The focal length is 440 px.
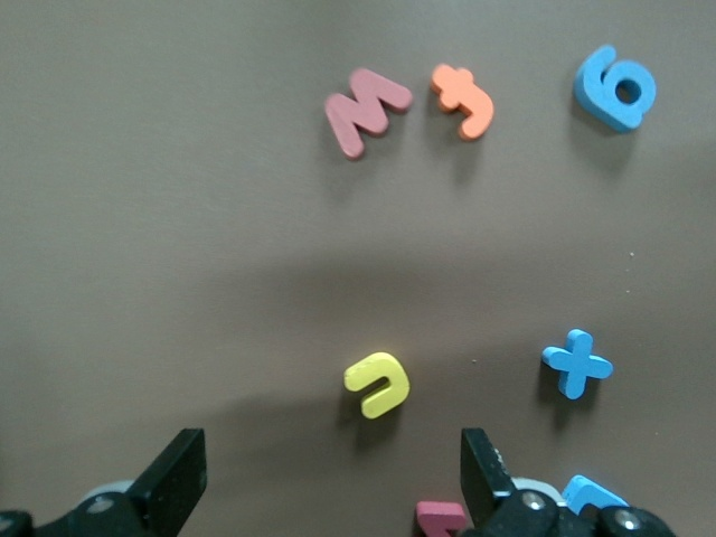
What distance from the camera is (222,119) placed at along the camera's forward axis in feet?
0.577

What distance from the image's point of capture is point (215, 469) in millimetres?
190

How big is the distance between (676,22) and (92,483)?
0.320 m

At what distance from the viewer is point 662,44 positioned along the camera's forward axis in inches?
7.24

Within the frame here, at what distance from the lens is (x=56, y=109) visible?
0.171 meters

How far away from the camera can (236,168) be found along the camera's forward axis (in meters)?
0.178

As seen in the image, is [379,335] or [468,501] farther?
[379,335]

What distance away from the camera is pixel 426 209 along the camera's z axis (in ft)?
0.606

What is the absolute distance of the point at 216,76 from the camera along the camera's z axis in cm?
17.4

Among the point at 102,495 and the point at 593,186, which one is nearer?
the point at 102,495

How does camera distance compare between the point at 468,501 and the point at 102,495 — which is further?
the point at 468,501

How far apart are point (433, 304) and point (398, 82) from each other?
95 millimetres

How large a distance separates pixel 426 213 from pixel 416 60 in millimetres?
63

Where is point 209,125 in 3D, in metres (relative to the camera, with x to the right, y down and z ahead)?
(-0.062, -0.060, 0.176)

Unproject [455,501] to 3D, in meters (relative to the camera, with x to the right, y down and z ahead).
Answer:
(0.044, 0.105, 0.199)

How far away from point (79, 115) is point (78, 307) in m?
0.078

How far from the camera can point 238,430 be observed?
0.621ft

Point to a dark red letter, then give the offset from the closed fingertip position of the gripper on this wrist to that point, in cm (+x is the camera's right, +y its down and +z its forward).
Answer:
(442, 516), offset (4.7, 4.7, 2.9)
